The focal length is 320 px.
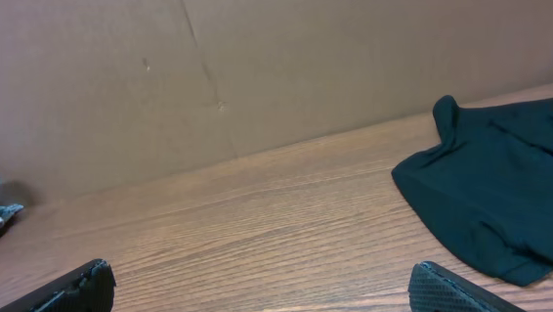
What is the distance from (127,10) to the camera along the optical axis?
0.509m

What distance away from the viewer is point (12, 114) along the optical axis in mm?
593

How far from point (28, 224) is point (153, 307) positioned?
0.475 metres

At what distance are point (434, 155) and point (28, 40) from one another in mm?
682

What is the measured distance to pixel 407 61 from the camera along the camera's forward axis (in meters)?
0.568

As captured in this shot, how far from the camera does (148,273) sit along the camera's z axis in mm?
396

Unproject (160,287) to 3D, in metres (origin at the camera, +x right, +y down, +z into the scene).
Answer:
(-0.139, 0.157, 0.368)

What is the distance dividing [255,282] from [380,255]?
5.31 inches

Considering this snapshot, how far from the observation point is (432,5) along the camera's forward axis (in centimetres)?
52.5

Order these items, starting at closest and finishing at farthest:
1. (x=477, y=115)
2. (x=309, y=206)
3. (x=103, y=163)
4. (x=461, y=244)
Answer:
(x=461, y=244) < (x=309, y=206) < (x=477, y=115) < (x=103, y=163)

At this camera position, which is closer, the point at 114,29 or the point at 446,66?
the point at 114,29

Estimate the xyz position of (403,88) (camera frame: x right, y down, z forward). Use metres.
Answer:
(0.230, -0.123, 0.592)

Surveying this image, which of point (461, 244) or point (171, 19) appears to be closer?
point (461, 244)

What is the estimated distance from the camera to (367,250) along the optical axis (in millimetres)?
340

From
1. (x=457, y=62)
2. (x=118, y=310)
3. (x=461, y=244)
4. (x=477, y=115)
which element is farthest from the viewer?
(x=457, y=62)

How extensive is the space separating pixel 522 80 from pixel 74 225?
86.3 cm

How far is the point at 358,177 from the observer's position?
47.1cm

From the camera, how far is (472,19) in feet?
1.767

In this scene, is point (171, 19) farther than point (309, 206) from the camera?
Yes

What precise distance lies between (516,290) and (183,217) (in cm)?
41.6

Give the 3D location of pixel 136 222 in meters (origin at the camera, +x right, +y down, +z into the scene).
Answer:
(-0.237, 0.112, 0.520)

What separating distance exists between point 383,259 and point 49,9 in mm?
620

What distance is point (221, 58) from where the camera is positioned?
0.554 metres
